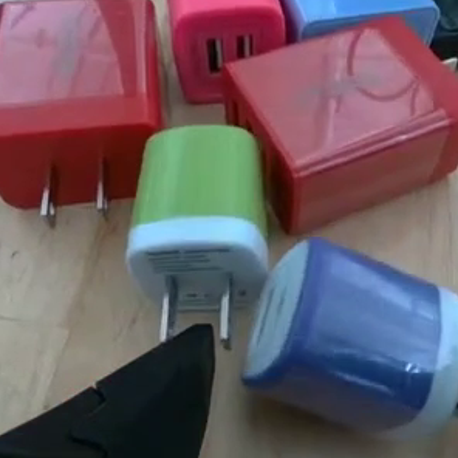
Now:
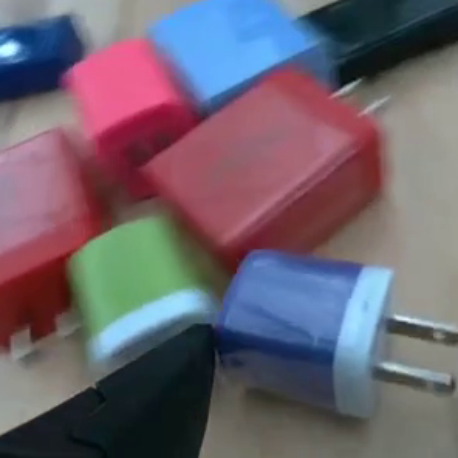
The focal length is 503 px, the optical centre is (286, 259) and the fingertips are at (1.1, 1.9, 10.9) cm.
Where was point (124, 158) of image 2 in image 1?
[201, 51]
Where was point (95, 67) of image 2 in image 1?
out of view
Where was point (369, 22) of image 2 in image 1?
out of view
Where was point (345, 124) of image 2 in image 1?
[444, 94]
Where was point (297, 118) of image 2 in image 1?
[398, 71]
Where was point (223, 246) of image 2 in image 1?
[292, 173]
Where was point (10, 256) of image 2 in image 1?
[52, 108]
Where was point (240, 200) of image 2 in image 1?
[321, 131]
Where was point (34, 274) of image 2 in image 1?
[74, 136]
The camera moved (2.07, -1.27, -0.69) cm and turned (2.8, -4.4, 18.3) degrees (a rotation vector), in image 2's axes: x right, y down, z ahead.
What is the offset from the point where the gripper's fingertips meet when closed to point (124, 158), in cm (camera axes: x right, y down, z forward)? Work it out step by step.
Same point in image 1: (201, 51)
Lens distortion: small
With the camera's turn undone = (201, 51) rotated by (-2.8, 4.4, -18.3) degrees = (186, 111)
Parallax in x = 186 − 124 = 62 px
Pixels from centre = 186 − 286 = -100 px
Depth = (focal length × move right − pixels from centre × move ahead) ÷ parallax = (503 × 2.07 − (-100) × (-0.69)) ÷ 62 = (1041.21 − 69) ÷ 62 = 972.21 ÷ 62 = 15.7 cm
Right of the camera = (x − centre x) × depth ÷ focal length = (124 − 286) × 15.7 ÷ 503 = -5.1 cm
Down from the camera = (y − centre y) × depth ÷ focal length = (158 − 259) × 15.7 ÷ 503 = -3.2 cm
From the fingertips = (right, down, depth) − fingertips = (-5.1, -3.2, 15.7) − (1.1, 1.9, 10.9) = (-6.2, -5.1, 4.8) cm
If I closed now, would that point be between the fingertips? no
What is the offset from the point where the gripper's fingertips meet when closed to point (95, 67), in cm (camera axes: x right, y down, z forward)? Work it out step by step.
Same point in image 1: out of view, so can't triangulate
Depth by eye ≈ 16.4 cm
Right of the camera = (x − centre x) × depth ÷ focal length = (95 − 286) × 16.4 ÷ 503 = -6.2 cm
Down from the camera = (y − centre y) × depth ÷ focal length = (67 − 259) × 16.4 ÷ 503 = -6.3 cm
From the fingertips = (right, down, depth) − fingertips = (-6.2, -6.3, 16.4) − (1.1, 1.9, 10.9) = (-7.3, -8.2, 5.5) cm
If I closed now, would that point be between the fingertips? no
